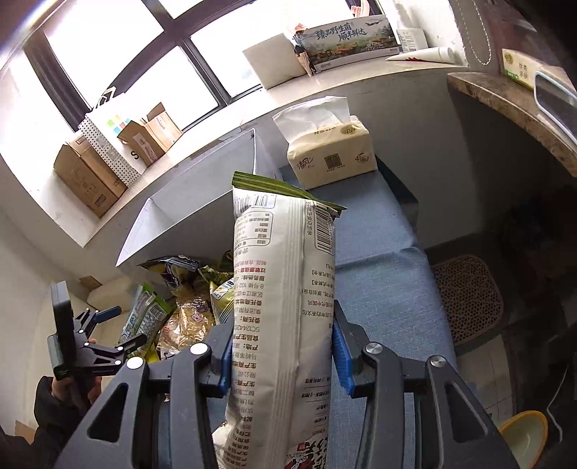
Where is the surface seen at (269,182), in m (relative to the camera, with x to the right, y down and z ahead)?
(-0.010, -0.046, 0.147)

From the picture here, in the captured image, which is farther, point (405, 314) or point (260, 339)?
point (405, 314)

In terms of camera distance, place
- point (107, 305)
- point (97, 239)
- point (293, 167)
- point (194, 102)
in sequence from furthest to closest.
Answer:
point (107, 305)
point (194, 102)
point (97, 239)
point (293, 167)

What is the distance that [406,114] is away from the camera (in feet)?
1.16

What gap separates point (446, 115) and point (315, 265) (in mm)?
524

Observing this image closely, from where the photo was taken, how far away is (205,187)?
439mm

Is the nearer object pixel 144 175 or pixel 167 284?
pixel 167 284

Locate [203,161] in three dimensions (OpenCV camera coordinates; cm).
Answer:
(-16.2, -17.7, 39.8)

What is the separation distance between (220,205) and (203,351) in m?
0.20

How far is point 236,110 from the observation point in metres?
0.58

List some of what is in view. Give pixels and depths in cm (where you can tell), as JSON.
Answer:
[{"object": "yellow bowl", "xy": [523, 440]}, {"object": "tall white snack bag", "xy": [285, 289], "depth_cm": 9.5}, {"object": "white box", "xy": [202, 202]}, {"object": "brown mat", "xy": [469, 299], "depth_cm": 60.3}, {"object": "tissue pack", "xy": [332, 152], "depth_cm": 31.2}, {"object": "blue cloth", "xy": [379, 260], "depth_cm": 24.1}]

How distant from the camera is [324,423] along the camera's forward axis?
0.08 m

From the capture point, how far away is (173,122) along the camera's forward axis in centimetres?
81.6

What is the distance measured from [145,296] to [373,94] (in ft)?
1.84

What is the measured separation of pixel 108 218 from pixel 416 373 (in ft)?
2.96

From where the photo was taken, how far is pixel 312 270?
0.10 meters

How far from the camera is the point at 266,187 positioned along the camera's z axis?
14.3 cm

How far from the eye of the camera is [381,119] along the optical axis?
373 mm
